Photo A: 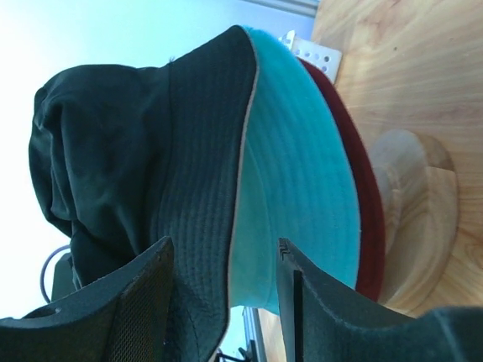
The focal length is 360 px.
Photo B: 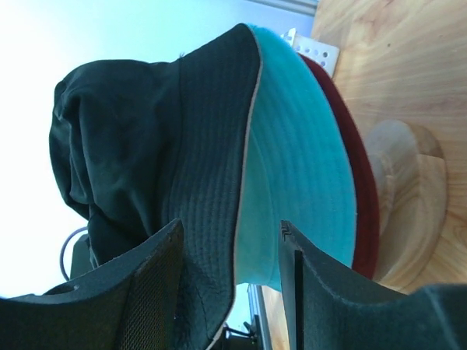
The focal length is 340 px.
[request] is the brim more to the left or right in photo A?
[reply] Right.
